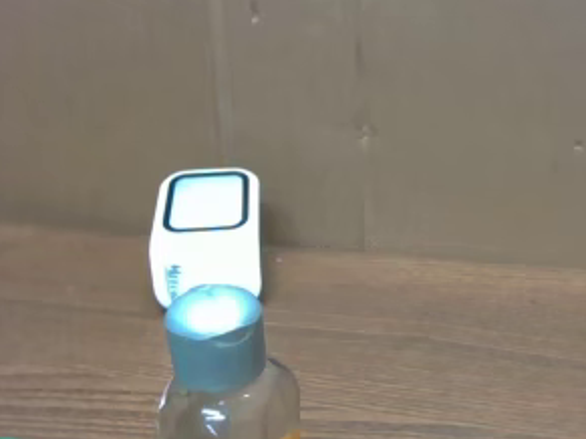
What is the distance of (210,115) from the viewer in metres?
0.670

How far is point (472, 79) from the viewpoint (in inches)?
22.10

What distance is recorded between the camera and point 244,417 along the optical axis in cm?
21.0

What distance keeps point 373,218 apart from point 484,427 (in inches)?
11.37

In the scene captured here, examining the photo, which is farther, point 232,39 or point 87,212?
point 87,212

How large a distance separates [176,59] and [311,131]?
151mm

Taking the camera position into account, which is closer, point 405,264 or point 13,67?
point 405,264

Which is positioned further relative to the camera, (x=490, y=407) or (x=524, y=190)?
(x=524, y=190)

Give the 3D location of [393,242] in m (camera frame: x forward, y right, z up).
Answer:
(0.644, 0.102, -0.024)

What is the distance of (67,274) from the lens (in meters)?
0.654

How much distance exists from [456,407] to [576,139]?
0.272 m

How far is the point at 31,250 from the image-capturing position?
0.719 metres

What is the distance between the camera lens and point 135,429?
414 millimetres

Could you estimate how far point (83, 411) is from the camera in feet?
1.434

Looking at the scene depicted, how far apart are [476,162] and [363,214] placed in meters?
0.123

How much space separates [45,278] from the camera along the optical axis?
0.647 metres

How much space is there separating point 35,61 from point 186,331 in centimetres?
60.5

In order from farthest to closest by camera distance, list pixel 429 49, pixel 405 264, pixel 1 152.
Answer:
1. pixel 1 152
2. pixel 405 264
3. pixel 429 49

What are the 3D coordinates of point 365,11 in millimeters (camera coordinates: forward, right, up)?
(576, 65, 179)

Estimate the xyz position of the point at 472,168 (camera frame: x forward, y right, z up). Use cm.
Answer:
(58.8, 16.4, 4.6)

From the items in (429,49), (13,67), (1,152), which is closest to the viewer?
(429,49)

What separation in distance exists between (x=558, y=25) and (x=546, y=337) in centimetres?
25.1

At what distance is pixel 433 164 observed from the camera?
0.600 meters
